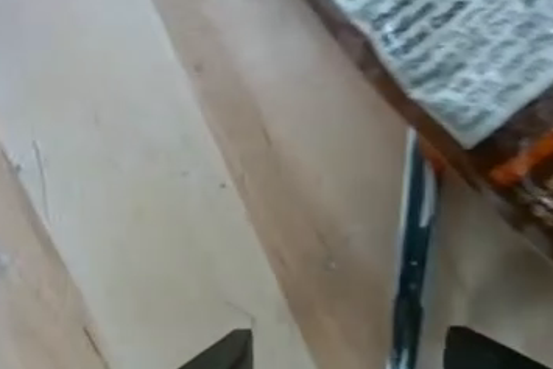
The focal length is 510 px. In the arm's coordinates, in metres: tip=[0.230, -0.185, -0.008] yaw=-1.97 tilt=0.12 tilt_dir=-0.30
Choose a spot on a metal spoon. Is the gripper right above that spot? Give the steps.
Metal spoon: pixel (413, 287)
Going straight down, the gripper lands at: (349, 333)
Error right in the image: about 0.015 m
Error up in the image: about 0.012 m
Image right, in the arm's axes = (cos(yaw), sin(yaw)) = (cos(-1.97), sin(-1.97)) = (-0.389, -0.921)
Image up, in the arm's axes = (-sin(yaw), cos(yaw)) = (0.921, -0.389)
Move = error right * image right + error up * image up = 0.015 * (-0.389, -0.921) + 0.012 * (0.921, -0.389) = (0.005, -0.018) m
New position = tip + move = (0.230, -0.185) + (0.005, -0.018) = (0.235, -0.203) m
Distance to move = sqrt(0.005^2 + (-0.018)^2) = 0.019 m
Lined up (within 0.02 m)? 0.019 < 0.02, so yes
